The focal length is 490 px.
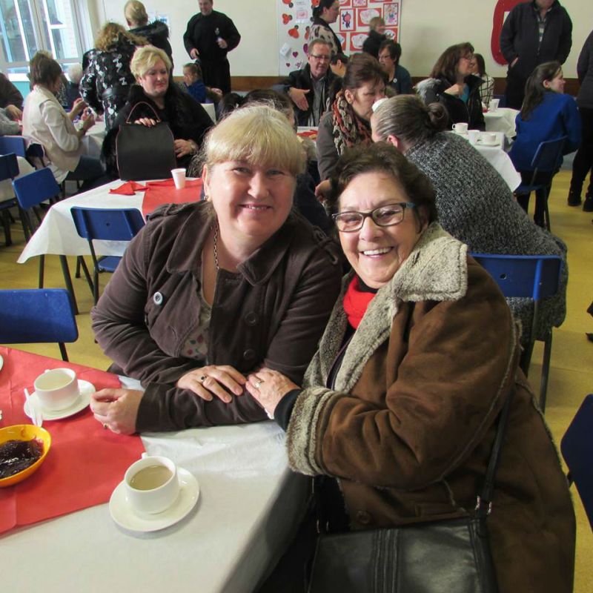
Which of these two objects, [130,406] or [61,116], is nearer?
[130,406]

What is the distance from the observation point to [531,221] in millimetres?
2086

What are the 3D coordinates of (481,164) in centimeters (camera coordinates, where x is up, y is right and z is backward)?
(52, 73, -195)

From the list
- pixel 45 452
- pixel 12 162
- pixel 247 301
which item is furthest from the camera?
pixel 12 162

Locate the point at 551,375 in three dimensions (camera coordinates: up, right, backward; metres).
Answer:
(-0.42, 1.34, -2.59)

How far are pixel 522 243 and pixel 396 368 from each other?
50.1 inches

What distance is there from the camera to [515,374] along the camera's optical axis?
3.15 ft

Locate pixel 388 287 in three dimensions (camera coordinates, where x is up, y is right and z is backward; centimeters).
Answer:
(2, 19, -103)

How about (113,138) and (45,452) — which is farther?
(113,138)

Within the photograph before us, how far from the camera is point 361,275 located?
46.5 inches

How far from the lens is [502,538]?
91 cm

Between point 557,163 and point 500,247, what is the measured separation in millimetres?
2690

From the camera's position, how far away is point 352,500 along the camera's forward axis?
3.35ft

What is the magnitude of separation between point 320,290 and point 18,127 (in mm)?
5096

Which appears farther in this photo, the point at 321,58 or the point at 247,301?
the point at 321,58

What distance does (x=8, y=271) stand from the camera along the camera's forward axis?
3.90 meters

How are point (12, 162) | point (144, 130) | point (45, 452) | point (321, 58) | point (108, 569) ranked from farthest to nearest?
point (321, 58), point (12, 162), point (144, 130), point (45, 452), point (108, 569)

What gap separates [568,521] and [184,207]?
121 cm

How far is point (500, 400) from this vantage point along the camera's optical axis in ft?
3.02

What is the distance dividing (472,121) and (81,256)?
372 centimetres

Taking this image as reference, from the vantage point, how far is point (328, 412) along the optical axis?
98 centimetres

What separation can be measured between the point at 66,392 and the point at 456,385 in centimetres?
82

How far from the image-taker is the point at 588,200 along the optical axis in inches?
198
